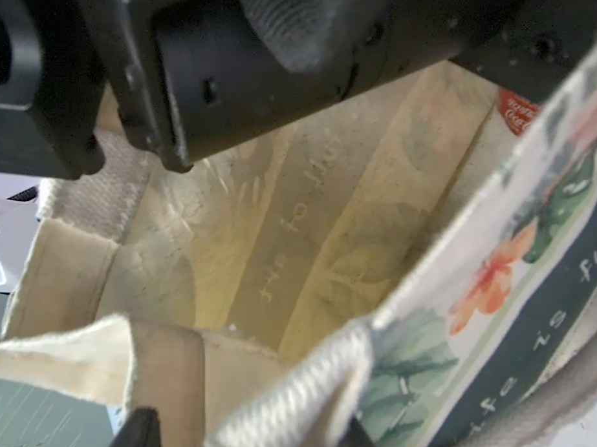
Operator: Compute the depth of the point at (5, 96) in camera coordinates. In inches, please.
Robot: 3.1 inches or so.
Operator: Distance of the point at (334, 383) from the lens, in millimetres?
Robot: About 79 millimetres from the camera.
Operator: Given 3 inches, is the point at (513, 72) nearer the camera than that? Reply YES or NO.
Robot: NO
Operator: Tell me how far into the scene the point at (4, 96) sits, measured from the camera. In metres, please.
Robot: About 0.080 metres.
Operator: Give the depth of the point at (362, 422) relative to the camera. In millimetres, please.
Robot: Maybe 98 millimetres.
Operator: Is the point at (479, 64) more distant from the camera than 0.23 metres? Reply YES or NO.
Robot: NO
